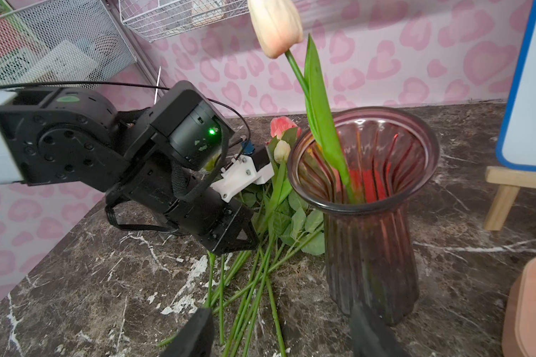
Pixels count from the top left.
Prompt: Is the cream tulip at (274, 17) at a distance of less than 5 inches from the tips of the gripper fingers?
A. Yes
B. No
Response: B. No

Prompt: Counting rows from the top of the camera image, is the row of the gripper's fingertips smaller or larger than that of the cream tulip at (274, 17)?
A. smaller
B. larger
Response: B. larger

